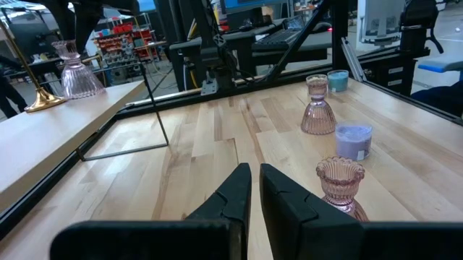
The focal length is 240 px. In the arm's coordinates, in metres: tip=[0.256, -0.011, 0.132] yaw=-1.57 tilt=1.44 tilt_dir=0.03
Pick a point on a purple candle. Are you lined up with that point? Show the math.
Purple candle: pixel (352, 130)
Going straight down, the gripper lands: below the image
Offset right in the image: about 0.142 m
Offset up in the image: about 0.216 m
Image right, in the arm's axes = (cos(yaw), sin(yaw)) = (cos(-1.57), sin(-1.57)) = (0.001, -1.000)
Image up, in the arm's axes = (-sin(yaw), cos(yaw)) = (1.000, 0.001)
Move = offset right * image right + offset up * image up = 0.142 * (0.001, -1.000) + 0.216 * (1.000, 0.001) = (0.216, -0.142) m
Target = tip + move = (0.256, -0.011) + (0.216, -0.142) = (0.472, -0.153) m
Distance to move = sqrt(0.216^2 + (-0.142)^2) = 0.258 m
Lined up (within 0.02 m)? 0.258 >= 0.02, so no
